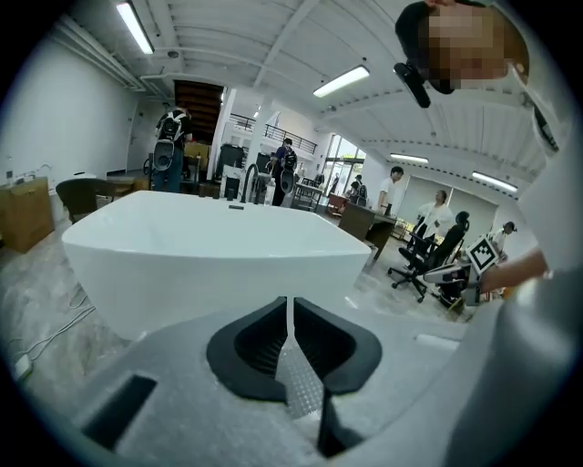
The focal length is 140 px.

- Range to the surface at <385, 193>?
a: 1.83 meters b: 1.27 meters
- a
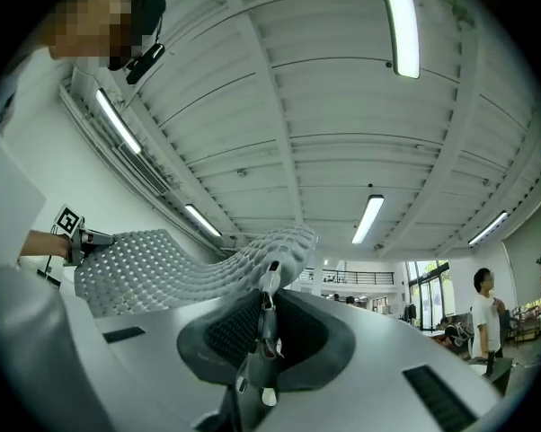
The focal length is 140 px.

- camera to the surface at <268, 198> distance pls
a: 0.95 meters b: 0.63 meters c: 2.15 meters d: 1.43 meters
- c
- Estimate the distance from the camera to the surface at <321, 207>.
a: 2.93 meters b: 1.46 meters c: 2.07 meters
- c
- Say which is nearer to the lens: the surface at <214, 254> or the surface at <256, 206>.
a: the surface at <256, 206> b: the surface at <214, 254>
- a
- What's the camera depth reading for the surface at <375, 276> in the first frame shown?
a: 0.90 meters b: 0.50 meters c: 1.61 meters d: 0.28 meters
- c
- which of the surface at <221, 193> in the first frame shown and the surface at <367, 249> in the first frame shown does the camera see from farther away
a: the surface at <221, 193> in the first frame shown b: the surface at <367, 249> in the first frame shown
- a
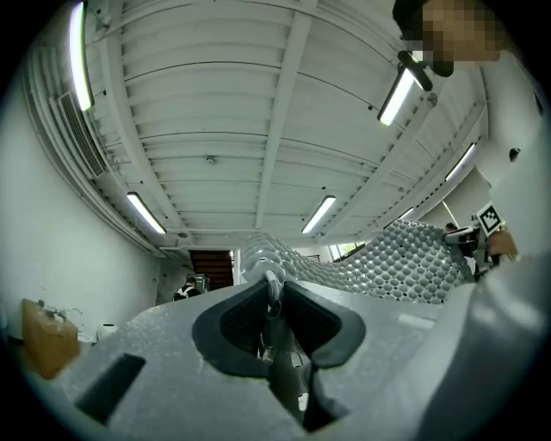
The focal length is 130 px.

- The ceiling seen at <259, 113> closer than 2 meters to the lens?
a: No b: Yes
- b
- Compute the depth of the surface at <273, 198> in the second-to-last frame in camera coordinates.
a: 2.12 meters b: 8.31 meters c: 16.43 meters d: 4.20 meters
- a
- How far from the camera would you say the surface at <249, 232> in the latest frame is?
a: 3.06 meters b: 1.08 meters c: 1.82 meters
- a
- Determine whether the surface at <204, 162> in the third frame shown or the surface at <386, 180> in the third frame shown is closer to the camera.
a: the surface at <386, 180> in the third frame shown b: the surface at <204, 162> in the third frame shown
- b
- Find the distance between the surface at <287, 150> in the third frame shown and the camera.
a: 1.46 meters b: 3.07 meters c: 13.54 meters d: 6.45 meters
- a
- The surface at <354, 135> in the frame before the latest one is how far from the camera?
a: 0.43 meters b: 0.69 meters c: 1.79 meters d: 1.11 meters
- d
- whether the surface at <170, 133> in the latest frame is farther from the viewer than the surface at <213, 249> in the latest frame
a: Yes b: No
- b
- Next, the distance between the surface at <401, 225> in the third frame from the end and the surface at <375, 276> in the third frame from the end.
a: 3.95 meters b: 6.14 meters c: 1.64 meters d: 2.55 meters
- a
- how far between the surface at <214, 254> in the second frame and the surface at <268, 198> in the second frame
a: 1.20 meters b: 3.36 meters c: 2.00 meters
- b
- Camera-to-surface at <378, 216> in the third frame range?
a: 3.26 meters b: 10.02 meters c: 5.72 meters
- a
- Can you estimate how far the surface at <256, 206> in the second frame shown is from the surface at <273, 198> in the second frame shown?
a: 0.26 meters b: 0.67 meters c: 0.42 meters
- c
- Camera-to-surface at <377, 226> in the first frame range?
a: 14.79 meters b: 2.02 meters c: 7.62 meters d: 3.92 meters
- b
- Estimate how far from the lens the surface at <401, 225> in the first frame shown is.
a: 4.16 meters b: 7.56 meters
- a
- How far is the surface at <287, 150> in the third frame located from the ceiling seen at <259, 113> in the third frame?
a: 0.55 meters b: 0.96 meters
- a
